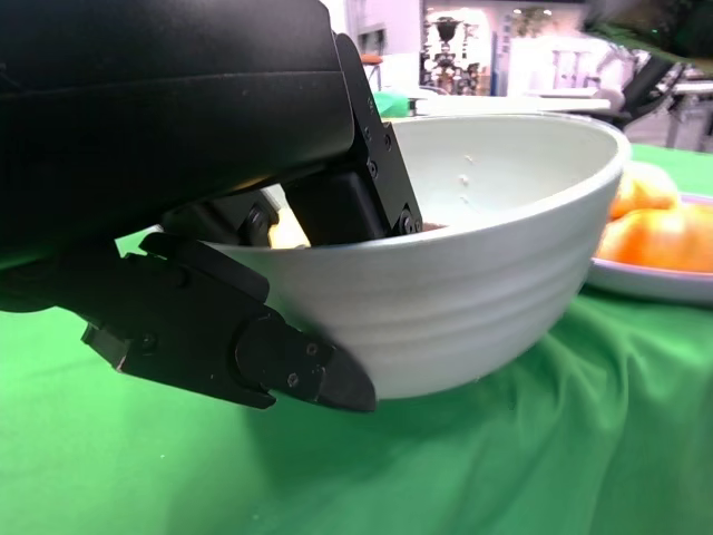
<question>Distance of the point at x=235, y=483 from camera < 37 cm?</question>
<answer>yes</answer>
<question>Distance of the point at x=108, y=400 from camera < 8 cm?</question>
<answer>no</answer>
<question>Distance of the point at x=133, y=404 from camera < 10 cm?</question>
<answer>no</answer>
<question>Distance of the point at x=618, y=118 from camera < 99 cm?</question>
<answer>no</answer>
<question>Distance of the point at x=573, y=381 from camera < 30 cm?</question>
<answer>yes</answer>
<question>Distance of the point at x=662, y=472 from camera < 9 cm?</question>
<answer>no</answer>
